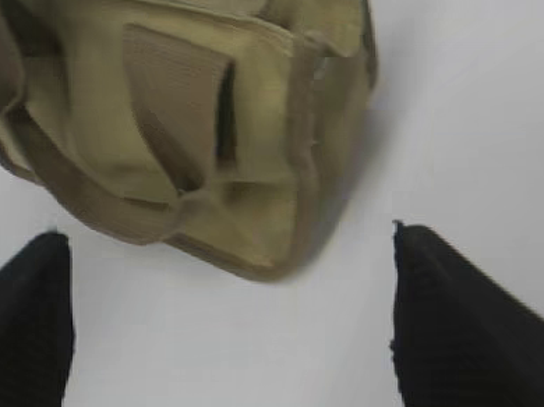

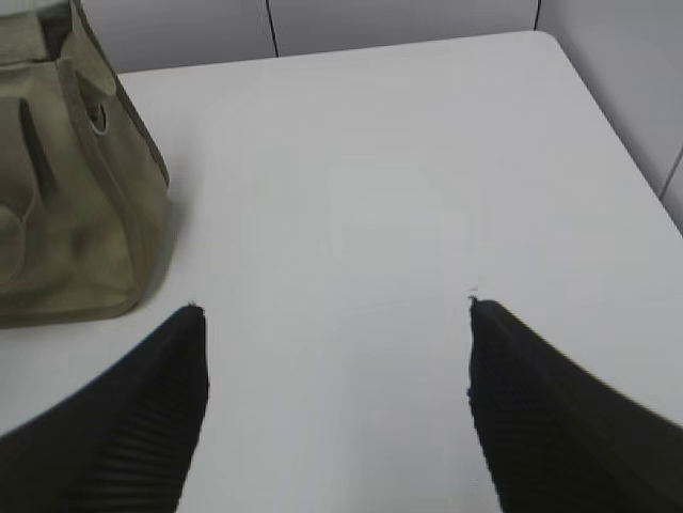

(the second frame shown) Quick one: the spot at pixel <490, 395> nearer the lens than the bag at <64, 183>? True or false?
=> true
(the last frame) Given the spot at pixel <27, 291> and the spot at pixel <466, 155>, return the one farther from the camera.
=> spot at pixel <466, 155>
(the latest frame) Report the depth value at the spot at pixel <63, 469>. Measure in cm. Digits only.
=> 6.3
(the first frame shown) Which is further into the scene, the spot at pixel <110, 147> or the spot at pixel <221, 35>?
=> spot at pixel <110, 147>
